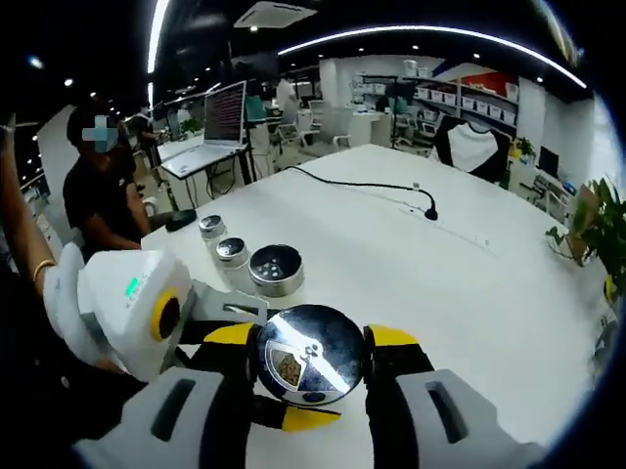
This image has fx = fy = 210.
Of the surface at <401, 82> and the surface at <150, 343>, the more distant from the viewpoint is the surface at <401, 82>.
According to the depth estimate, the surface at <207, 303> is 13.0 centimetres from the camera.
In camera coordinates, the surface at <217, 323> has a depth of 12.7 centimetres.
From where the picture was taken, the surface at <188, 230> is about 47.2 centimetres away.
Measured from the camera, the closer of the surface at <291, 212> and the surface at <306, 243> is the surface at <306, 243>.
